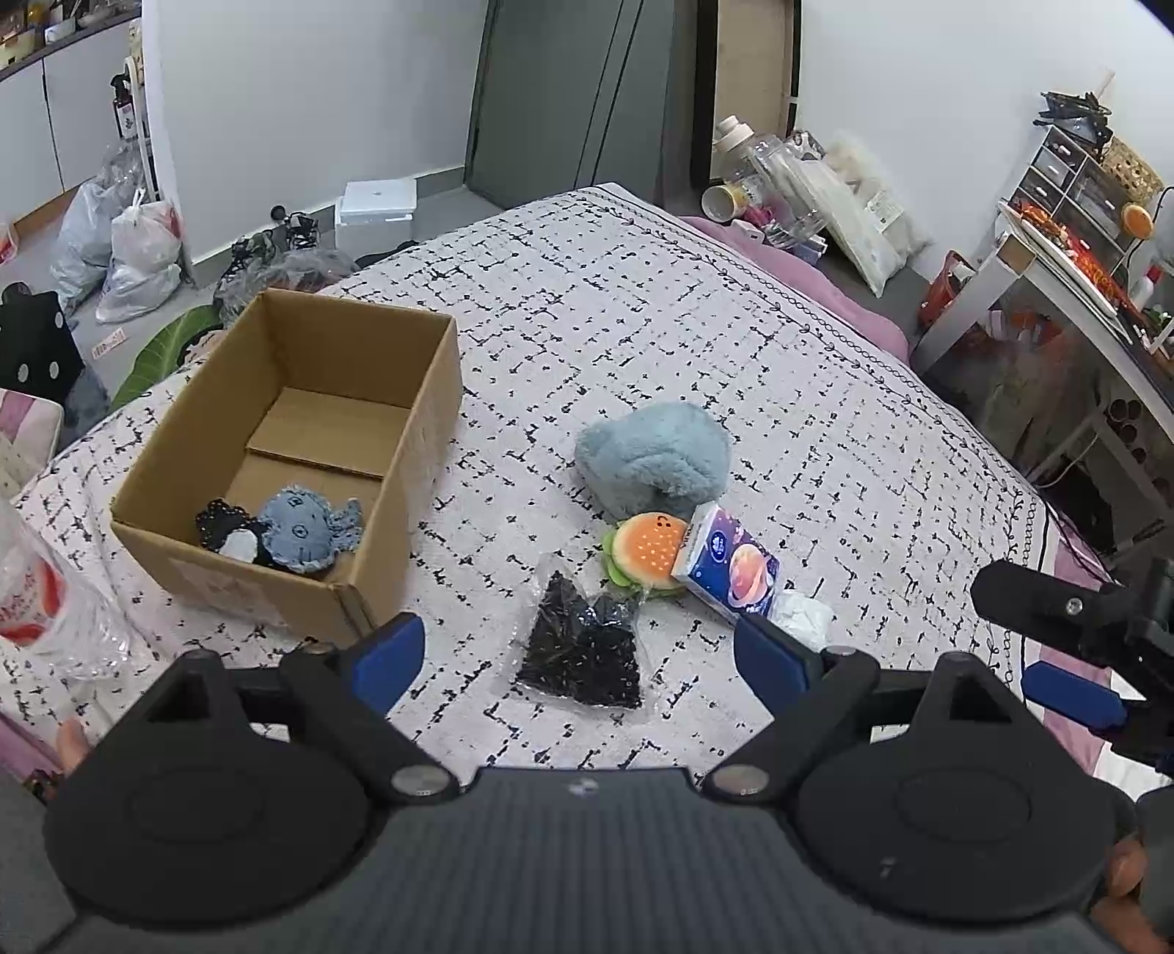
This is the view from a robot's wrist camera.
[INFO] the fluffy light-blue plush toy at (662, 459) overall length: 10 centimetres.
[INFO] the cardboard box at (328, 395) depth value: 38 centimetres.
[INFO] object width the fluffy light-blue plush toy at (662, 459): 7 centimetres.
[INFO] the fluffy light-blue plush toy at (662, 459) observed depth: 32 centimetres.
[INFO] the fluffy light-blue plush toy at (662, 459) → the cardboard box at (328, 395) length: 26 centimetres.
